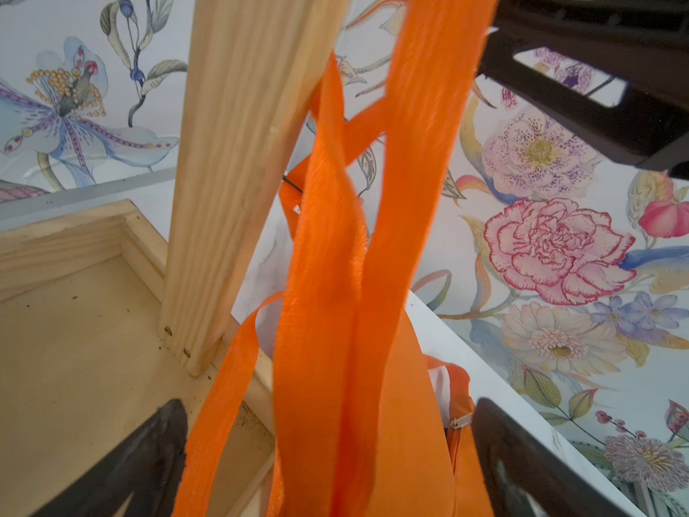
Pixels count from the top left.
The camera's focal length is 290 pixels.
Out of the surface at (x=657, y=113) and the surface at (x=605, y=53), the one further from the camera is the surface at (x=657, y=113).
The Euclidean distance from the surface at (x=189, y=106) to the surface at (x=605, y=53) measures 13.8 centimetres.
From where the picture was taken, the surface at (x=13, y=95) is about 22.4 centimetres away.
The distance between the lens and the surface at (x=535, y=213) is 37.8 centimetres.
